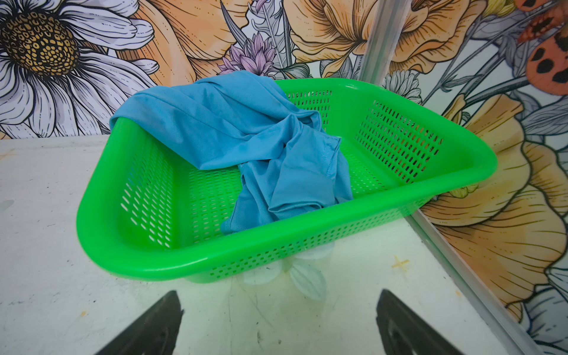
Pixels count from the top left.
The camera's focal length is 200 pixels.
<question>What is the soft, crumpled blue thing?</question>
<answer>It is a piece of blue fabric, possibly a garment.</answer>
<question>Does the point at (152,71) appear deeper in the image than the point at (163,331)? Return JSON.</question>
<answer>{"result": true}</answer>
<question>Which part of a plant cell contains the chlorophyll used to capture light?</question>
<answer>The chloroplasts</answer>
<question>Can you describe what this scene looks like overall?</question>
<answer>A bright green plastic basket sits on a pale, worn surface with a piece of blue fabric draped inside it and over its rim. Behind it are panels printed with large flowers in orange, white and purple. Two dark gripper fingers show at the bottom of the view.</answer>
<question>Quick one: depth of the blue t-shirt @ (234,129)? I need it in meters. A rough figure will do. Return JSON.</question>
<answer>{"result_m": 0.32}</answer>
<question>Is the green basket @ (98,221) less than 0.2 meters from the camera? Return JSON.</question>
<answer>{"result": true}</answer>
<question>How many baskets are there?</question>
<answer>There is one basket.</answer>
